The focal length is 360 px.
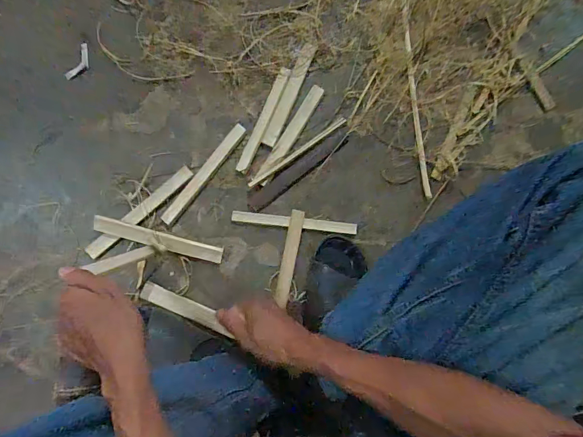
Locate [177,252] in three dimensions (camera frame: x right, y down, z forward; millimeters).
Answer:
(-196, 59, 608)

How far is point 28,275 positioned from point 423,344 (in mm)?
625

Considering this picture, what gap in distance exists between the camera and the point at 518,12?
70.4cm

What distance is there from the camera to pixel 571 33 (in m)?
0.746

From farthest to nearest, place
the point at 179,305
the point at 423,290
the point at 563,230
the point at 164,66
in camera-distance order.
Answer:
1. the point at 164,66
2. the point at 179,305
3. the point at 423,290
4. the point at 563,230

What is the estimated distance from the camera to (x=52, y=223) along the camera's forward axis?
60.4 centimetres

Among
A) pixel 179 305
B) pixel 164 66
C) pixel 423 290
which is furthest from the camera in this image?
pixel 164 66

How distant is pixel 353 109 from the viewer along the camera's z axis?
0.680m

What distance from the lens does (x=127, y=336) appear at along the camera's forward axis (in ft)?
1.140

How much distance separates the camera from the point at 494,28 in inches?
27.80

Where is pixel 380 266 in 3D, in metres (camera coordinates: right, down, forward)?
(0.118, 0.063, 0.485)

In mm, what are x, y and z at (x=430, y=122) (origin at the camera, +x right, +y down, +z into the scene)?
(263, -183, 695)

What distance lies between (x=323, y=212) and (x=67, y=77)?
1.716ft

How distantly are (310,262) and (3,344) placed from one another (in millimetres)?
530

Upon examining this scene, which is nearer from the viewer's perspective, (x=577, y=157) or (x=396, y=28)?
(x=577, y=157)

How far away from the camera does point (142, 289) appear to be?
23.43 inches

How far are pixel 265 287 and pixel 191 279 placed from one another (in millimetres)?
127

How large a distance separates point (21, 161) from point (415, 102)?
0.725 metres

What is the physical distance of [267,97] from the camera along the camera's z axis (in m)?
0.669

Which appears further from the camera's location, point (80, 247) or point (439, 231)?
point (80, 247)

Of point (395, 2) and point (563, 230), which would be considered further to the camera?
point (395, 2)

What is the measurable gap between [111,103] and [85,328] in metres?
0.450

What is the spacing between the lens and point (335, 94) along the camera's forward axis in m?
0.680
